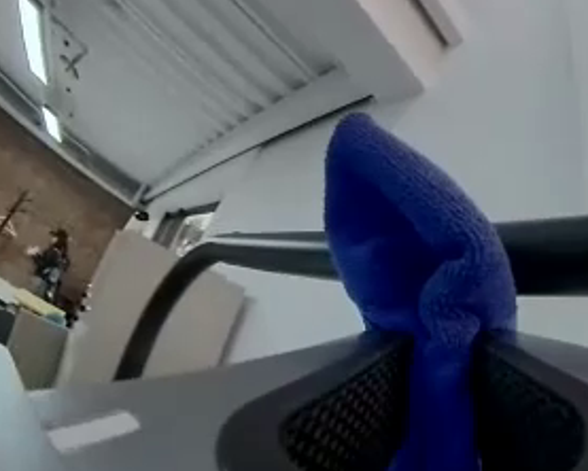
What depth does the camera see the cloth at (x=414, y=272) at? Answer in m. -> 0.094
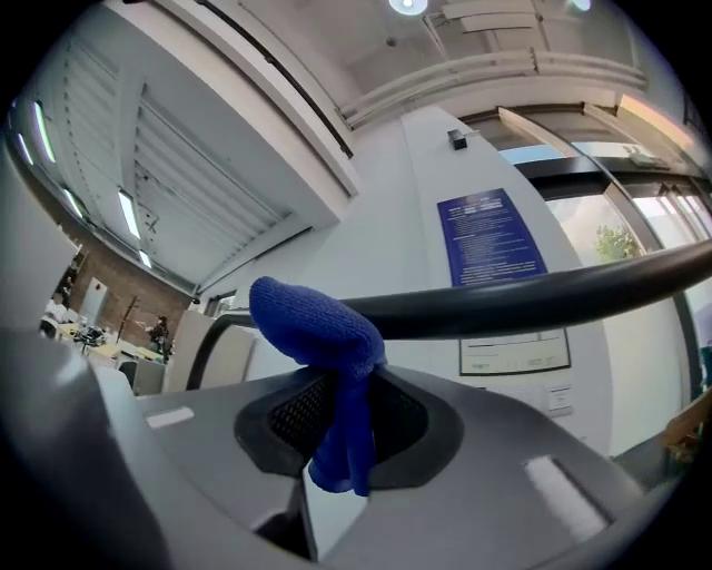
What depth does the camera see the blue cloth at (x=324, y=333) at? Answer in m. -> 0.085
